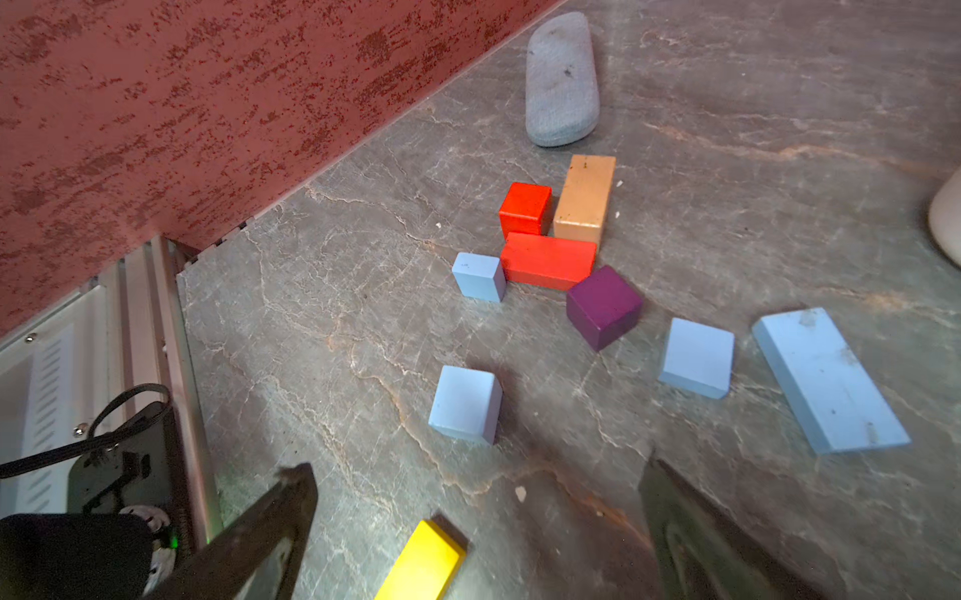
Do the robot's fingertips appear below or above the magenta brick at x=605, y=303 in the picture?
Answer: The robot's fingertips appear below the magenta brick at x=605, y=303 in the picture.
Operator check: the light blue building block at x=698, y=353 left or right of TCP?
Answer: Right, no doubt.
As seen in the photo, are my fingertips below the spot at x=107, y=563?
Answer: No.
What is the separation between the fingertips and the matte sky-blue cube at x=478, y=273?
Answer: 130 mm in a straight line.
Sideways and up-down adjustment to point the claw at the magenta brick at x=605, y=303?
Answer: 69 mm right and 3 mm up to line up with the magenta brick at x=605, y=303.
